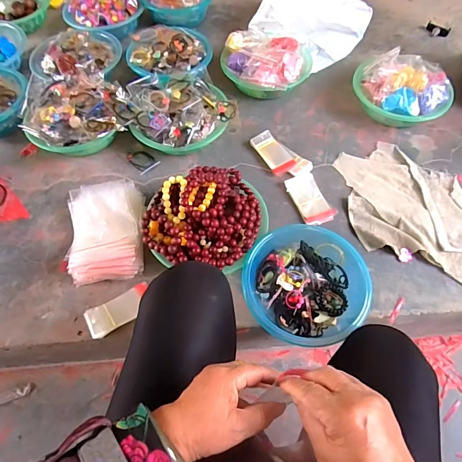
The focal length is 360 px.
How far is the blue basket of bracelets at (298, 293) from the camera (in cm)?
66.1
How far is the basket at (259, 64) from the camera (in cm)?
94.5
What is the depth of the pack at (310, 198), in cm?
79.4
